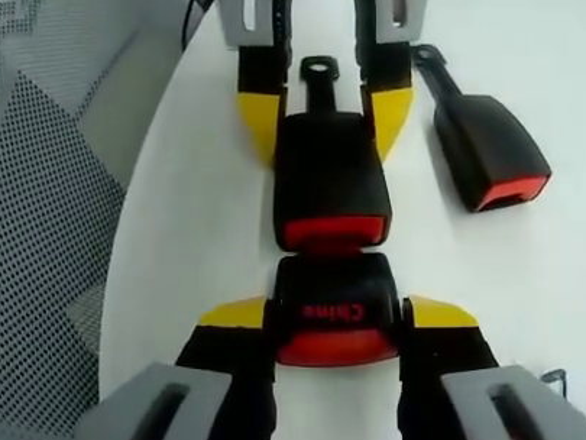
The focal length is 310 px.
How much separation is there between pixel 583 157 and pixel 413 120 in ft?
0.492

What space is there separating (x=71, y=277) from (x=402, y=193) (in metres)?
0.248

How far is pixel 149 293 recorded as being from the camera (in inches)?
5.83

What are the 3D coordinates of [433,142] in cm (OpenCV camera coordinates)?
(8.8, -4.7, 17.4)

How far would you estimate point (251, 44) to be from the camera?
0.116 metres

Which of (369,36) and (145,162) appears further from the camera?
(145,162)

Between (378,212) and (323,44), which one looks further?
(323,44)

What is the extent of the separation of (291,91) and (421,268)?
0.482 ft

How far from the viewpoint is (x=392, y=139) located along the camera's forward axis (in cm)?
14.7

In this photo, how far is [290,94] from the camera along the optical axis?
0.204 m

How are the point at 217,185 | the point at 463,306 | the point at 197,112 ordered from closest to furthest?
the point at 463,306 < the point at 217,185 < the point at 197,112

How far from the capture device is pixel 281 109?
0.466 ft

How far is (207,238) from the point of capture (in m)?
0.160

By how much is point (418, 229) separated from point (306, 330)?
81 mm

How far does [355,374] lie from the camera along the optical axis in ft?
0.403

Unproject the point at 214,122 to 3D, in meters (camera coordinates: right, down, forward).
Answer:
(-0.055, -0.065, 0.199)

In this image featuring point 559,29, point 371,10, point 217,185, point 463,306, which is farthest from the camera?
point 559,29

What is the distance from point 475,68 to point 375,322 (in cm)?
22.9

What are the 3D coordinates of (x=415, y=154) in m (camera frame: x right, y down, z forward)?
(0.074, -0.038, 0.171)

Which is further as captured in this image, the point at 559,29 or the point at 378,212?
the point at 559,29

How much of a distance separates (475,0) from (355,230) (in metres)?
0.386

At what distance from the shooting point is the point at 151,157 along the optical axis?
0.624ft

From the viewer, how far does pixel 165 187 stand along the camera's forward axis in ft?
0.582
